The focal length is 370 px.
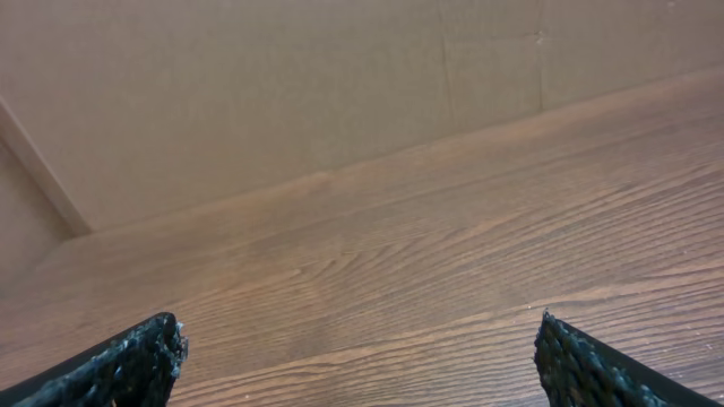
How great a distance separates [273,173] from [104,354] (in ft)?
1.90

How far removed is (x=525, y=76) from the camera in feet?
1.90

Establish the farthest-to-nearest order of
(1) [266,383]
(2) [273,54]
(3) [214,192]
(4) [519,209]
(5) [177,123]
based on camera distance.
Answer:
(3) [214,192]
(5) [177,123]
(2) [273,54]
(4) [519,209]
(1) [266,383]

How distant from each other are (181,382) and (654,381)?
35.0 centimetres

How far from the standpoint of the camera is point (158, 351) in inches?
3.35

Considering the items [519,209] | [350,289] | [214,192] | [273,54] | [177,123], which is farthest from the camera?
[214,192]

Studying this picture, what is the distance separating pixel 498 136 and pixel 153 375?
1.863 ft

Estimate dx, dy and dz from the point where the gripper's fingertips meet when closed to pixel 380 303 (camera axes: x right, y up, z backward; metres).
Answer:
(0.017, -0.057, -0.240)

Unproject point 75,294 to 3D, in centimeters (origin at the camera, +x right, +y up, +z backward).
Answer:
(-38.9, -12.2, -49.1)

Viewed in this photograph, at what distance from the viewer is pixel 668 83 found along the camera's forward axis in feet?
1.88

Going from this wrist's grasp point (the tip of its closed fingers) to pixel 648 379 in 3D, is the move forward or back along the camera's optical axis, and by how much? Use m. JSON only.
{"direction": "back", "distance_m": 0.032}

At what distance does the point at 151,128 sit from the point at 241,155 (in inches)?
5.73

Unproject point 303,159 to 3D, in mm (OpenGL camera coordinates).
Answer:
(-100, 75, -623)

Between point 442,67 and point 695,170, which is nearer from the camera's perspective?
point 695,170

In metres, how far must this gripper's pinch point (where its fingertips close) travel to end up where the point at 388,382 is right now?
0.20

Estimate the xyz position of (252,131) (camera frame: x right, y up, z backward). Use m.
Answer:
(-0.179, 0.118, -0.596)

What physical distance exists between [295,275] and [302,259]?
0.03m

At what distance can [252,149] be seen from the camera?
61.0 cm

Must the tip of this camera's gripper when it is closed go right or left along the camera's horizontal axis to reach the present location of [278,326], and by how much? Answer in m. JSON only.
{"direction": "left", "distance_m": 0.078}

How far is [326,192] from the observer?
1.818 feet

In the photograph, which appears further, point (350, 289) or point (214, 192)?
point (214, 192)

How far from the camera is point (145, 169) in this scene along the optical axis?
0.61 meters

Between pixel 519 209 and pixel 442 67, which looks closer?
pixel 519 209

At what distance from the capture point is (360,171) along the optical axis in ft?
1.94

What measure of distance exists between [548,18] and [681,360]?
49.6cm

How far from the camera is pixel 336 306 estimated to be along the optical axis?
345 millimetres

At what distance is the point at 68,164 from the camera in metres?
0.60
